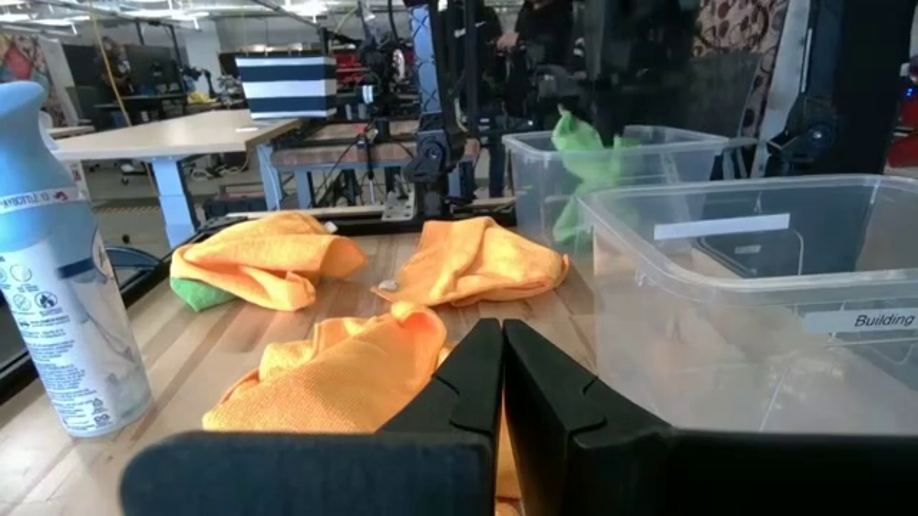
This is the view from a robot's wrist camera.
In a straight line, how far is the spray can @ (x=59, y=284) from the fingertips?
333 millimetres
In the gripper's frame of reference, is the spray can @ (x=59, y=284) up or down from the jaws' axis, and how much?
down: 61 millimetres
